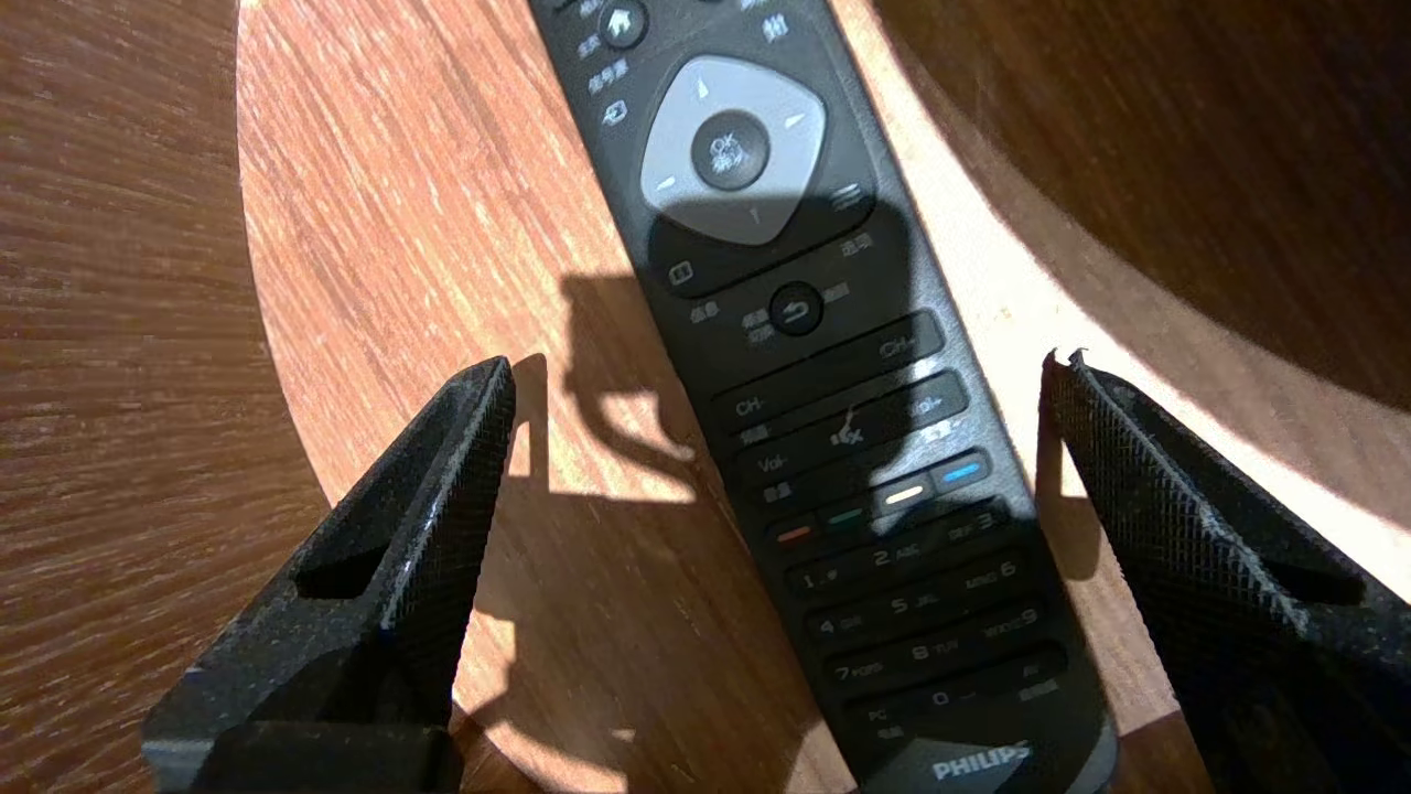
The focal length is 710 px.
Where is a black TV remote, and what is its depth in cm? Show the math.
Pixel: (781, 255)
Endpoints: (706, 438), (963, 333)
Size in the image = √((963 - 706)² + (438 - 333)²) = 278 px
True size ≈ 4.9 cm
Depth = focal length × true size / size in the image = 710 × 4.9 / 278 = 12.5 cm
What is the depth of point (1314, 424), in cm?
12.5
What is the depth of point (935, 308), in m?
0.12
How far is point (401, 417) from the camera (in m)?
0.16
